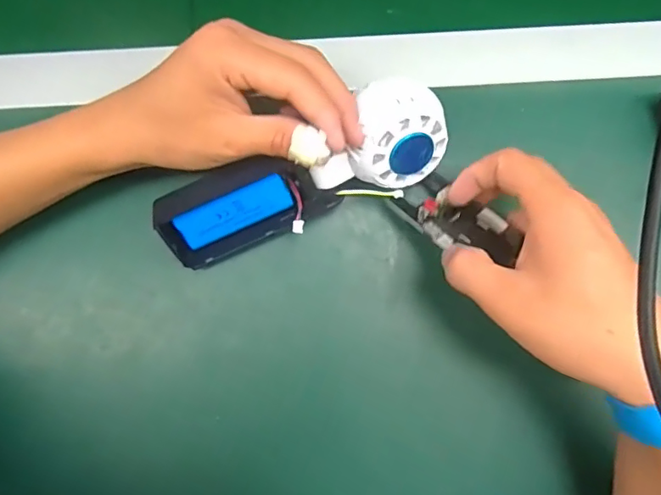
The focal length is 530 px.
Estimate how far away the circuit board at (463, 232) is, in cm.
30.1
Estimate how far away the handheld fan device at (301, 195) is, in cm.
30.7
